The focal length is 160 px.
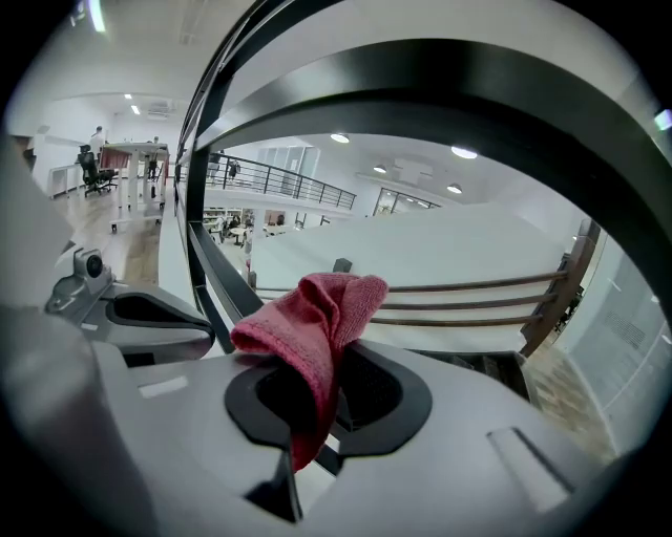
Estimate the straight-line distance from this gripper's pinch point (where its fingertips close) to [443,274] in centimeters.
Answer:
137.1

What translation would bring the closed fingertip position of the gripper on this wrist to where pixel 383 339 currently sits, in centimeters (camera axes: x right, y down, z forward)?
(50.7, 73.1, 138.9)

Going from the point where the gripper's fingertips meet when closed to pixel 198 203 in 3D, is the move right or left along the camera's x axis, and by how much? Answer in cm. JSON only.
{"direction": "left", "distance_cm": 28.5}

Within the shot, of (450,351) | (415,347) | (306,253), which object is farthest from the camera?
(306,253)

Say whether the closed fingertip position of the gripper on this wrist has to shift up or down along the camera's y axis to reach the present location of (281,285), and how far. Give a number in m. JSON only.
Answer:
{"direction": "down", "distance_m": 0.325}

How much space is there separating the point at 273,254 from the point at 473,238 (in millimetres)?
2623

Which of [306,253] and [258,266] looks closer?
[306,253]

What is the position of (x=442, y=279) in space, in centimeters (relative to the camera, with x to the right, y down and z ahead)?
(88.1, 13.8, 115.5)

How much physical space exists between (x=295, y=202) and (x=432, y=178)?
192.46 inches

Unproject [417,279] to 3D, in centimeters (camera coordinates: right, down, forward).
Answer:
(71.6, 14.6, 128.6)

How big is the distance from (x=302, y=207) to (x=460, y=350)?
17.819 feet

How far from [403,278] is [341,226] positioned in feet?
2.770

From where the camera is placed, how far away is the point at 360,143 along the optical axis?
16.260ft

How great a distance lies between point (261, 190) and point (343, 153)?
137.84 inches

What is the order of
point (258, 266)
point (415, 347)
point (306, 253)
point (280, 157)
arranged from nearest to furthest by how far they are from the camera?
point (415, 347), point (306, 253), point (258, 266), point (280, 157)

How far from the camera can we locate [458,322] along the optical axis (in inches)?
42.56

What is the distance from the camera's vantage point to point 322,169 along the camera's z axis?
5.415 meters

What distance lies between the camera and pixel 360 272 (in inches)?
64.05

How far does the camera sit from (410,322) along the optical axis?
4.384 feet

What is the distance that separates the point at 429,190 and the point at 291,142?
5.839 m

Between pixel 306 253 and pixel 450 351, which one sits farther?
pixel 306 253

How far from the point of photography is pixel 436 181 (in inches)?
190.34

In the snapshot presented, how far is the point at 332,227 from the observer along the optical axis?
1788 mm

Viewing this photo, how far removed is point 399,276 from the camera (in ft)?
4.538

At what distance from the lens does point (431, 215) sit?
3.830 ft

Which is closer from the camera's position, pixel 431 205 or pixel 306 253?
pixel 306 253

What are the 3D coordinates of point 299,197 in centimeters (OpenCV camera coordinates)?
(-127.5, -237.3, 549.7)
